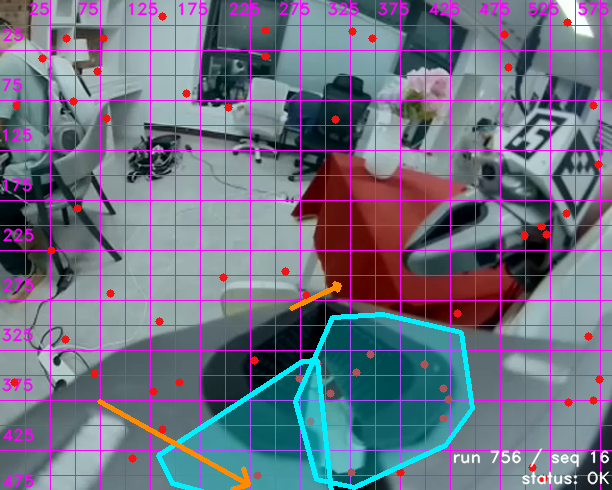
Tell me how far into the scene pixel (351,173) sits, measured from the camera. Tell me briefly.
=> About 0.59 meters.
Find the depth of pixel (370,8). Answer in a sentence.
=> I'd estimate 1.56 meters.
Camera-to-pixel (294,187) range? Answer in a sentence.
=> The camera is 1.96 meters from pixel (294,187).
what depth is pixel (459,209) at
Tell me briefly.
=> 0.18 meters.
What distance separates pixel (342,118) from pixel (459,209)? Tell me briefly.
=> About 2.13 meters.
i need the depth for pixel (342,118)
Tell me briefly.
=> Depth: 1.88 meters.
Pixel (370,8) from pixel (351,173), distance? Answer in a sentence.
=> I get 3.06 meters.
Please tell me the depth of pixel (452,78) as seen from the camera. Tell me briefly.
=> 2.15 meters.
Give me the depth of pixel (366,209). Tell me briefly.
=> Depth: 0.46 meters.
